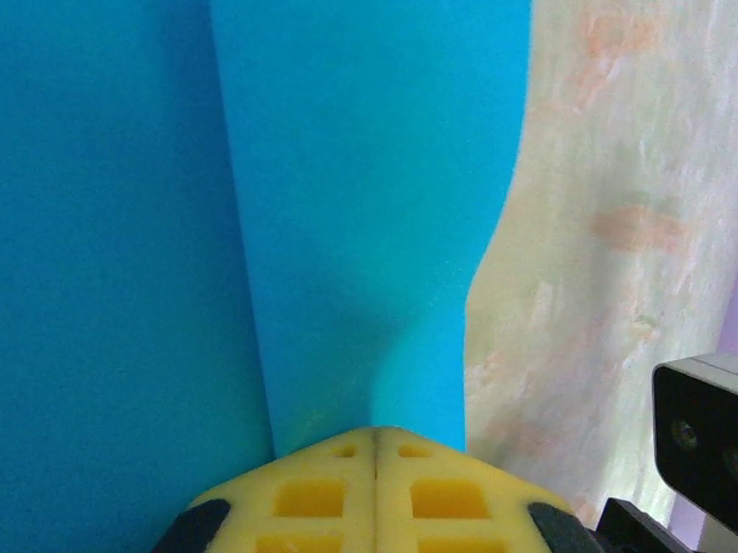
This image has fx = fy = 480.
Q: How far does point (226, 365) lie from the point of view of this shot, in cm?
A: Point (226, 365) sits about 6.8cm away.
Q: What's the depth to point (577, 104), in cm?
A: 13.4cm.
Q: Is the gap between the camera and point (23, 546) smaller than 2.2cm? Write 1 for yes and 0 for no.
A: 0
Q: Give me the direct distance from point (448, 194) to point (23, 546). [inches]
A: Just about 3.1in.
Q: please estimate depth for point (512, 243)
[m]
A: Roughly 0.123m.
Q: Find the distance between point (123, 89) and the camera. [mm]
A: 51mm, roughly.
